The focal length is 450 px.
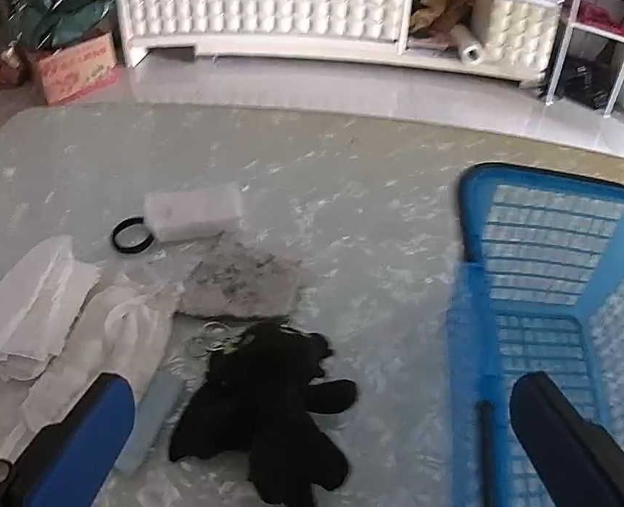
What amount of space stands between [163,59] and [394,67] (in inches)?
35.42

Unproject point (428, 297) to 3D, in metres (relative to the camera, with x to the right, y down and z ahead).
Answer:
(0.087, 0.033, 0.328)

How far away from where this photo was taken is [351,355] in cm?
29.3

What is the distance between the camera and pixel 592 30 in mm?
1200

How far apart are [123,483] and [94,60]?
1.534 meters

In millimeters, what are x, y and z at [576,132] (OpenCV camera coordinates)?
(942, -428, 1351)

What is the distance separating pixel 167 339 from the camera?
0.296 m

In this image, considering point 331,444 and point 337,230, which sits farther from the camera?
point 337,230

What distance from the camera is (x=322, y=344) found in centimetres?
28.5

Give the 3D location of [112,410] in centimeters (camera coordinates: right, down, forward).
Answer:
(-4.5, 3.5, 8.9)

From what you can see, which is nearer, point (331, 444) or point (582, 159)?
point (331, 444)

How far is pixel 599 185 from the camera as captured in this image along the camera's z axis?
0.774 ft

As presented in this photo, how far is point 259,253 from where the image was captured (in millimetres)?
352

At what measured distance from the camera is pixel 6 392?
10.05 inches

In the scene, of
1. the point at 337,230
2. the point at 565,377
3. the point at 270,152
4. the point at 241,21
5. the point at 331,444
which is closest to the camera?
the point at 331,444

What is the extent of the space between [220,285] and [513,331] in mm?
220

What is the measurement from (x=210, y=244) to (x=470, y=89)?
1.426m

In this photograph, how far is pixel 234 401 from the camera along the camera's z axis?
0.253 m

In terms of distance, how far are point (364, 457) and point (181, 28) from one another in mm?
1573

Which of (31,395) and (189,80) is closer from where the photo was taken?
(31,395)

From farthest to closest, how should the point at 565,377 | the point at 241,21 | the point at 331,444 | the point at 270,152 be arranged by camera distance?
the point at 241,21 > the point at 270,152 > the point at 565,377 > the point at 331,444

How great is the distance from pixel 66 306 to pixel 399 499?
0.272 meters

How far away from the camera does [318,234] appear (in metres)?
0.371
